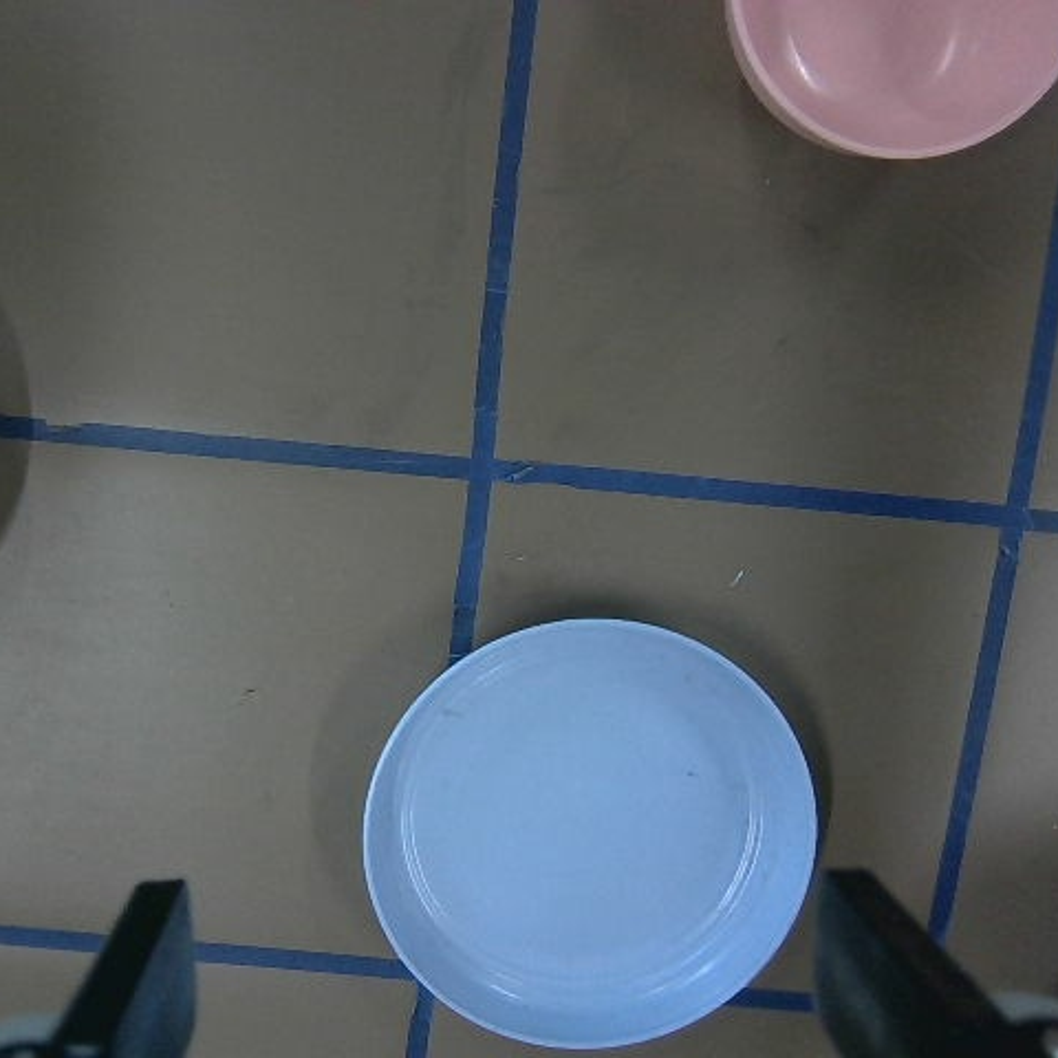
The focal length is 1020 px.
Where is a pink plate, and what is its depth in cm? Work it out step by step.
Position in the image: (889, 78)
Edges: (748, 79), (1054, 79)
Span in the image = 1054 - 748 = 306 px
Physical span ≈ 11.7 cm
Depth = focal length × physical span / span in the image = 1020 × 11.7 / 306 = 39.0 cm
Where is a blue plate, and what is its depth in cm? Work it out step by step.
Position in the image: (589, 825)
Edges: (389, 933), (789, 733)
Span in the image = √((789 - 389)² + (933 - 733)²) = 447 px
Physical span ≈ 20.0 cm
Depth = focal length × physical span / span in the image = 1020 × 20.0 / 447 = 45.6 cm
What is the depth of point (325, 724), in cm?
46.8
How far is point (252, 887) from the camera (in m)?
0.480
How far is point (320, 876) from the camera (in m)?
0.479
